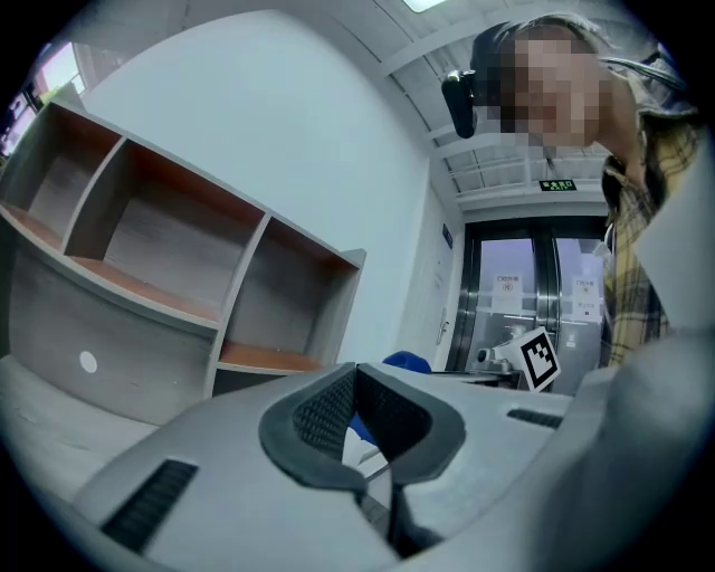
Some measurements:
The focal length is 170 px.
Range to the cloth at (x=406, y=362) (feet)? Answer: about 0.6 ft
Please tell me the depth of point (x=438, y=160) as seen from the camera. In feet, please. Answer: about 4.3 ft
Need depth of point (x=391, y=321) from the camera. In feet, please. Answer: about 2.6 ft
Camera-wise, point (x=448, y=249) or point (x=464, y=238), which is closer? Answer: point (x=448, y=249)
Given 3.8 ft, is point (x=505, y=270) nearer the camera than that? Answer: no
